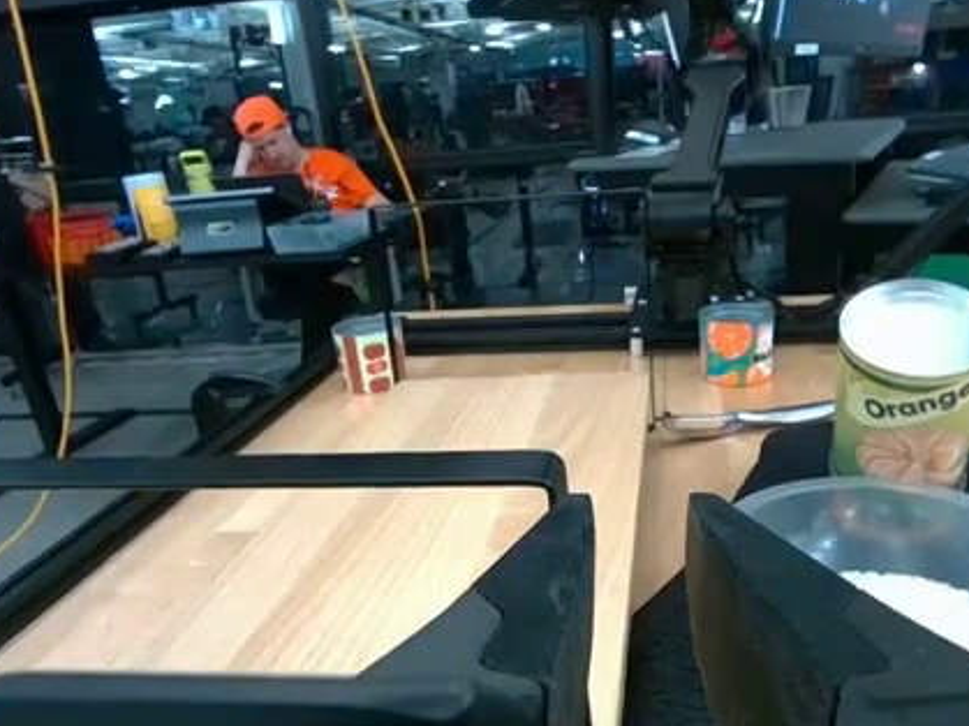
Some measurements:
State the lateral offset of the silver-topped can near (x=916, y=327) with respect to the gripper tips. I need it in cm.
Best guess: 14.7 cm to the right.

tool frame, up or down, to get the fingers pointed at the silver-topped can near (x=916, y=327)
You'd move down.

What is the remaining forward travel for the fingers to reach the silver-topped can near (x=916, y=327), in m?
0.231 m ahead.

